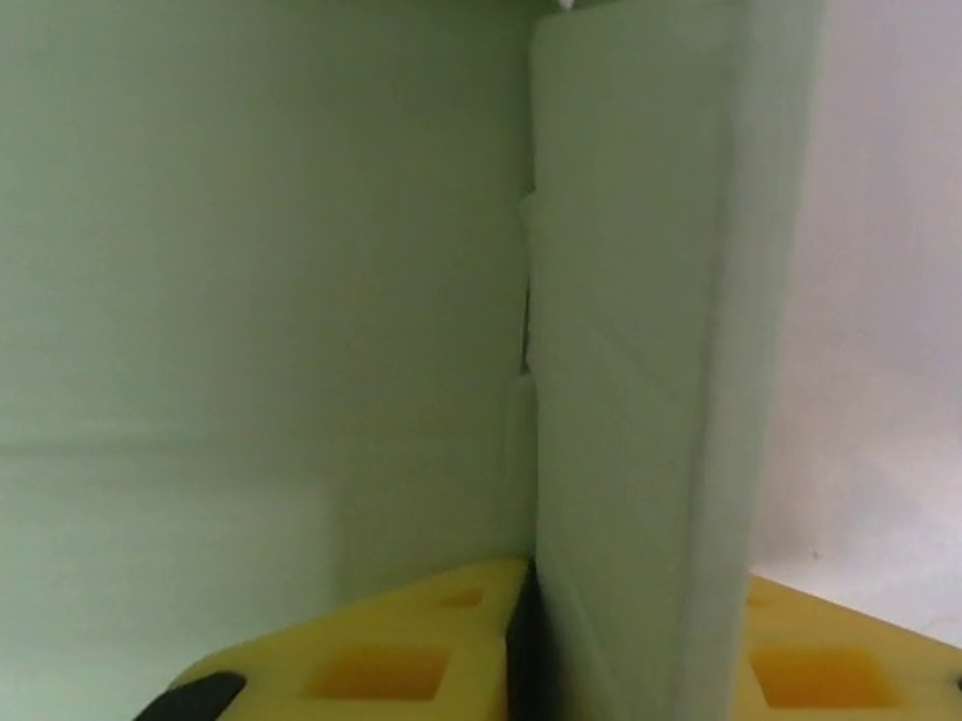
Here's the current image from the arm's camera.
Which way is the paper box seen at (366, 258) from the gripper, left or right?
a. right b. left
b

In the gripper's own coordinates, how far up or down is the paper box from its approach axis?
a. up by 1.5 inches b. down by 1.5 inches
a

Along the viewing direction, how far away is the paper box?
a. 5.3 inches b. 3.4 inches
b

